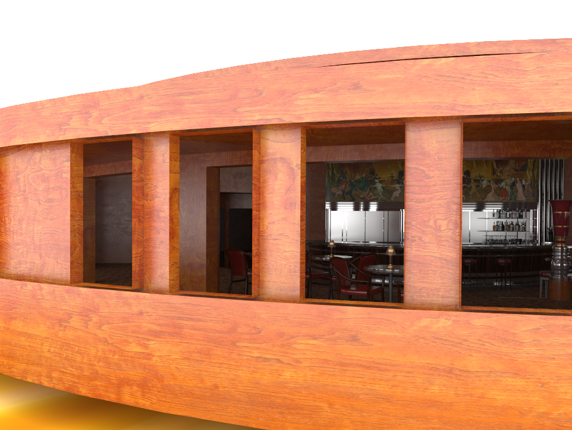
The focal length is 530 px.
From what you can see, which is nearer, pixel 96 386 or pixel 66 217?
pixel 96 386

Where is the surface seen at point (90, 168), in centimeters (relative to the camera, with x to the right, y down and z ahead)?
(-365, -86, 991)

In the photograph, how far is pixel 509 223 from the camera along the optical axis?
15.8 metres

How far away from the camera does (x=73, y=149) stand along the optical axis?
540 cm

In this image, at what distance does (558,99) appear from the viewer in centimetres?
379

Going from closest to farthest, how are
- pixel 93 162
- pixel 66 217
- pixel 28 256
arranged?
1. pixel 66 217
2. pixel 28 256
3. pixel 93 162

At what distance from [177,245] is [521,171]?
527 inches

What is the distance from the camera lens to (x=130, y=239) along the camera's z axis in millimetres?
15050

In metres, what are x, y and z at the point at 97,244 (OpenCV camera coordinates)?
(-5.32, 0.83, 14.95)

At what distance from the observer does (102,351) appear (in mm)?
5063

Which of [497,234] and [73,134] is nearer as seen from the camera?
[73,134]

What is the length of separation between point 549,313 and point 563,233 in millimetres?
5134

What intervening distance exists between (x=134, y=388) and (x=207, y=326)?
3.37 ft

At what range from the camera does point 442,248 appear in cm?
416

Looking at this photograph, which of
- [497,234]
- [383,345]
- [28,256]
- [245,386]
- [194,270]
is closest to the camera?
[383,345]

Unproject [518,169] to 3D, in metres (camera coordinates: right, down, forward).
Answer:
(6.88, -1.34, 15.55)

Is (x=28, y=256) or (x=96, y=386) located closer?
(x=96, y=386)

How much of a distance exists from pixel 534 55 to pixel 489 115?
1.70 ft

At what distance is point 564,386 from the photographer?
148 inches

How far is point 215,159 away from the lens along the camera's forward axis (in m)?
7.74

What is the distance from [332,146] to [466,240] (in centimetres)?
1033

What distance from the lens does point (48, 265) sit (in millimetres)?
5797

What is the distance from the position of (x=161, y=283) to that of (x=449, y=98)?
304cm
